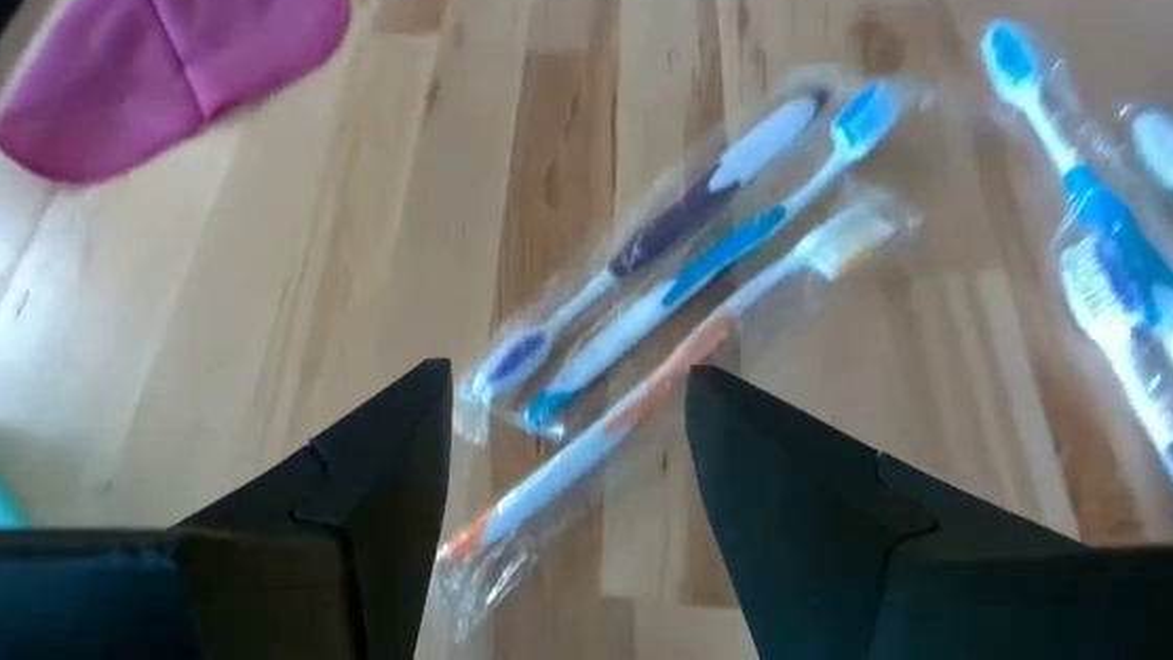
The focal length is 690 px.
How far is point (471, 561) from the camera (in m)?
0.210
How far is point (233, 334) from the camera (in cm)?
26.9
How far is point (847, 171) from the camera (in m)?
0.255
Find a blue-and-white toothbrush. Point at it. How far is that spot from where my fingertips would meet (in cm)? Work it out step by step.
Where the fingertips would meet: pixel (571, 405), depth ≈ 11.0 cm
Blue-and-white toothbrush: pixel (1121, 281), depth ≈ 21.0 cm
Ahead = object depth - fingertip depth = 21.0 - 11.0 = 10.0 cm
Right of the fingertips ≈ 18.0 cm
Down from the fingertips ≈ -2.0 cm
Distance = sqrt(ahead^2 + right^2 + down^2) = sqrt(10.0^2 + 18.0^2 + (-2.0)^2) = 20.7 cm
